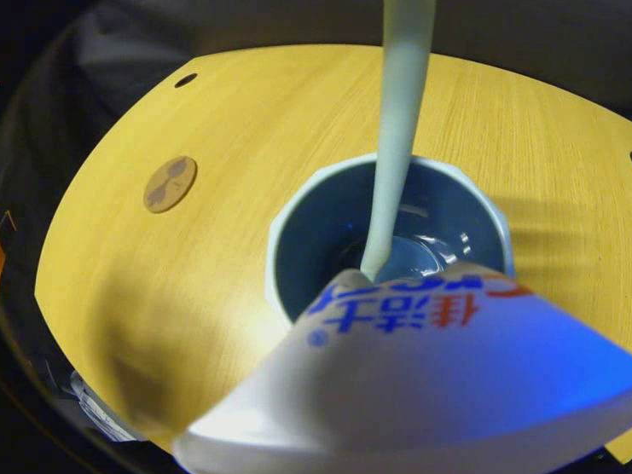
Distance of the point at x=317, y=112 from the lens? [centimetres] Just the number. 31.7
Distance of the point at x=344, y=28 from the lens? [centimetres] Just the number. 36.4
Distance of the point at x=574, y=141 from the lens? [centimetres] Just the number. 21.3
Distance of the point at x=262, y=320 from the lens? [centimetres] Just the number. 22.5
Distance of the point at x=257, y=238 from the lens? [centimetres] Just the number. 25.8
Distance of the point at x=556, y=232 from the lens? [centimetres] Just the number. 18.4
